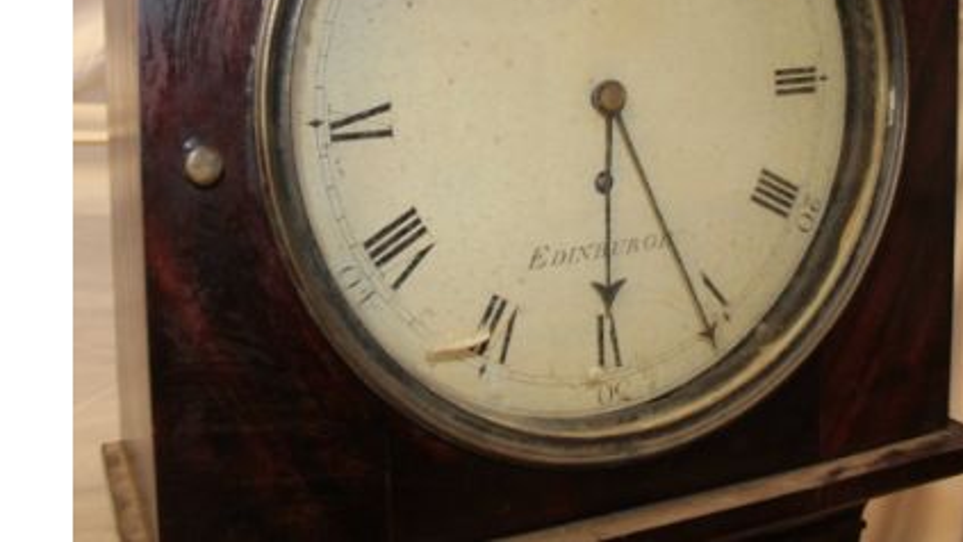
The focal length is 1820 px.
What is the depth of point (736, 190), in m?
0.88
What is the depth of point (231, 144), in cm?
76.4
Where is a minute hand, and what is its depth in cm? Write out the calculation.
Position in the image: (665, 228)
Endpoints: (618, 115), (711, 342)
Apparent span = sqrt((711 - 618)^2 + (342 - 115)^2) = 245 px
Actual span ≈ 11.8 cm
Depth = focal length * actual span / apparent span = 1820 * 11.8 / 245 = 87.7 cm
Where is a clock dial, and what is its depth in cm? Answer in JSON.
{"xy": [581, 103], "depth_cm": 83.4}
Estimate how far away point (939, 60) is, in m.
0.92
